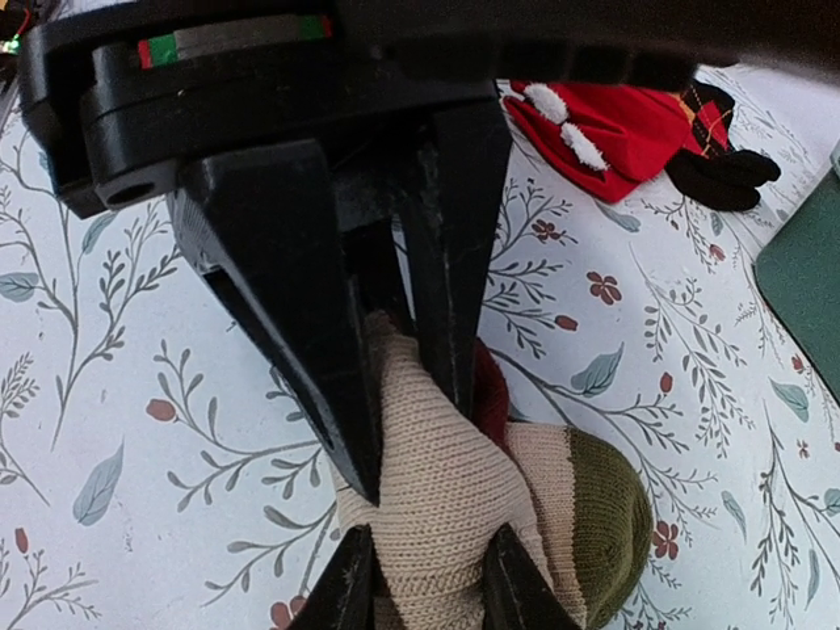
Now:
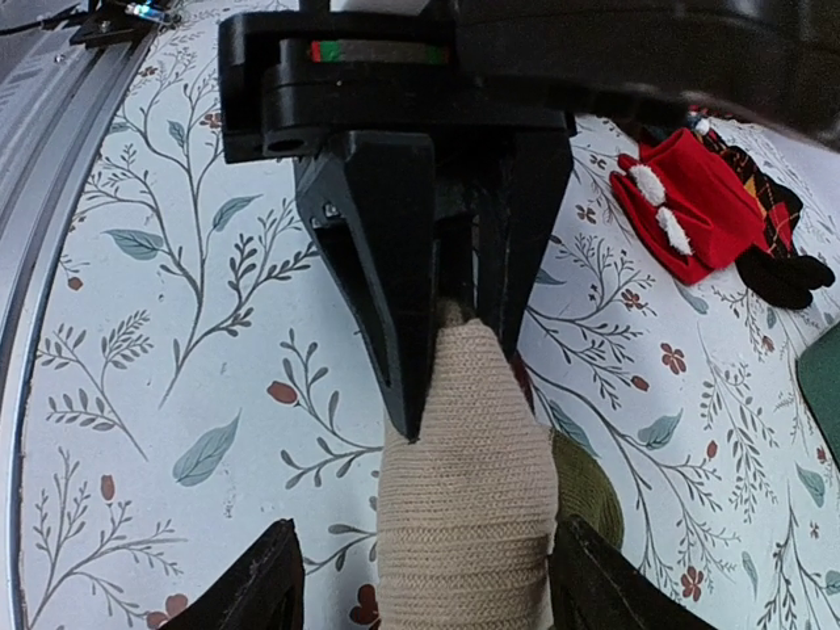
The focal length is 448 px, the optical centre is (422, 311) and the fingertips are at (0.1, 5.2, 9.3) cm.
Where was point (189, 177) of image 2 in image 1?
[59, 205]
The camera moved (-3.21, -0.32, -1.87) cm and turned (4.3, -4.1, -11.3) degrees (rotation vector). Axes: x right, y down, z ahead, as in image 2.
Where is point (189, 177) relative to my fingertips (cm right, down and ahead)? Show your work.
In image 1: (59, 205)
Lens distortion: too large to triangulate
Depth by eye ≈ 19.1 cm
Right of the camera ≈ -11.3 cm
Down from the camera ≈ -6.5 cm
From the fingertips = (right, down, depth) - fingertips = (-11.3, -6.5, 19.1) - (0.1, 5.2, 9.3) = (-11.4, -11.7, 9.8) cm
Would the fingertips close on that exact spot? no
